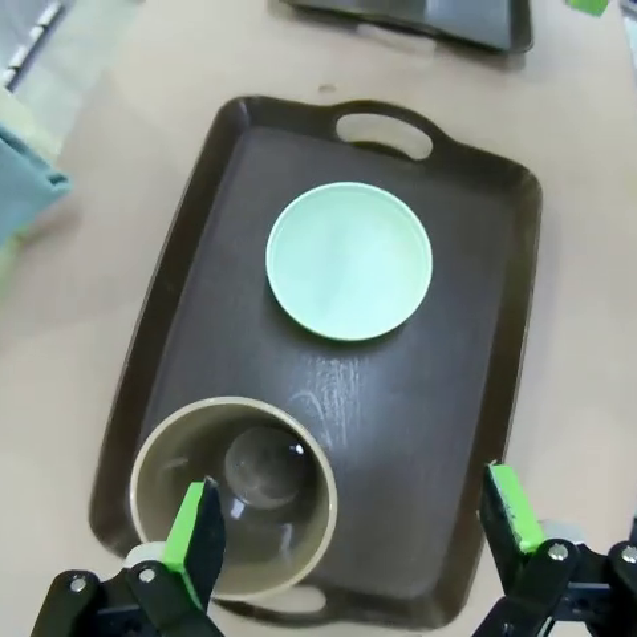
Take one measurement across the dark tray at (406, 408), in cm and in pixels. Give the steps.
Physical span ≈ 28.3 cm
Edge pixels: (140, 317), (511, 407)
Span in the image = √((511 − 140)² + (407 − 317)²) = 382 px
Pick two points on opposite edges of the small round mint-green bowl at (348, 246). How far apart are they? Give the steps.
Physical span ≈ 11.3 cm
Edge pixels: (291, 203), (406, 319)
Span in the image = √((406 − 291)² + (319 − 203)²) = 163 px
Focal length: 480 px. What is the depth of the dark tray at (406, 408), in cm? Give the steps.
Depth = focal length × physical span ÷ span in the image = 480 × 28.3 ÷ 382 = 35.6 cm
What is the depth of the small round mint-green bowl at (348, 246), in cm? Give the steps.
Depth = focal length × physical span ÷ span in the image = 480 × 11.3 ÷ 163 = 33.3 cm
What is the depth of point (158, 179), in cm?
39.0
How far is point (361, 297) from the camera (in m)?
0.324
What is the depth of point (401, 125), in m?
0.414
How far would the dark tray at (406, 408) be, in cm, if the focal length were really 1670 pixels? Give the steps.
Depth = focal length × physical span ÷ span in the image = 1670 × 28.3 ÷ 382 = 123.7 cm
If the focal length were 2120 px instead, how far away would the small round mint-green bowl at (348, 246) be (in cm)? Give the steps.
Depth = focal length × physical span ÷ span in the image = 2120 × 11.3 ÷ 163 = 147.0 cm
